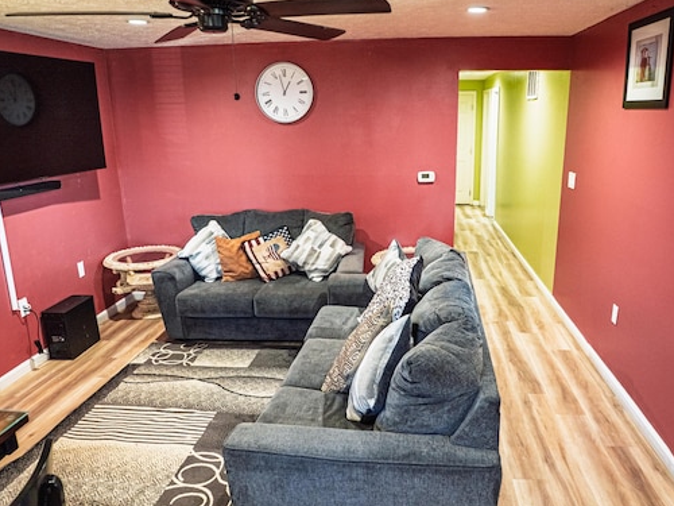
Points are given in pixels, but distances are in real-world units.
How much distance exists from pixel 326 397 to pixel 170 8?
231cm

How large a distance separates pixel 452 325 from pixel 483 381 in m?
0.26

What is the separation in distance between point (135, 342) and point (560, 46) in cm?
418

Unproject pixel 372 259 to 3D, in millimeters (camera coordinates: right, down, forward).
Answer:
(309, 59, 4564)

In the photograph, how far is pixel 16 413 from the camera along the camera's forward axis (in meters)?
1.93

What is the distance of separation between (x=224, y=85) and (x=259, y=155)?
2.14 feet

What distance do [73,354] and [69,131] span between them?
164 centimetres

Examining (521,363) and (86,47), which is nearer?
(521,363)

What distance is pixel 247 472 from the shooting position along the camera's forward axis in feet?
6.21

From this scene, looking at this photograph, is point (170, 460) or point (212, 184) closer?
point (170, 460)

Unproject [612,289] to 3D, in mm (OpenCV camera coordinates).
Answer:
(1772, 234, 3342)

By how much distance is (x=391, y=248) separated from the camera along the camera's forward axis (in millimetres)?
3386

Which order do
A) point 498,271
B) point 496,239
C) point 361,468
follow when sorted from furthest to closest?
point 496,239
point 498,271
point 361,468

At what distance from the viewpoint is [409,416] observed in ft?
6.16

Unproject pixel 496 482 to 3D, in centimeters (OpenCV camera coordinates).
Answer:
(55, 78, 178)

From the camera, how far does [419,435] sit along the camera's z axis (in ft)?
6.16

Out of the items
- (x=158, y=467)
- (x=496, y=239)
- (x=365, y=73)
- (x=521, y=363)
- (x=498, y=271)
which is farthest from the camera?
(x=496, y=239)

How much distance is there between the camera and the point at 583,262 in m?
3.92

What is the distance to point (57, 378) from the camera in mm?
3725

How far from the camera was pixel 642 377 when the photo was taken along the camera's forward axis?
289cm

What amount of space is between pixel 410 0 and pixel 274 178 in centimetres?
226

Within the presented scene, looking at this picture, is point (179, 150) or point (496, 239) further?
point (496, 239)

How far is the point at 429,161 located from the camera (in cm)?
468
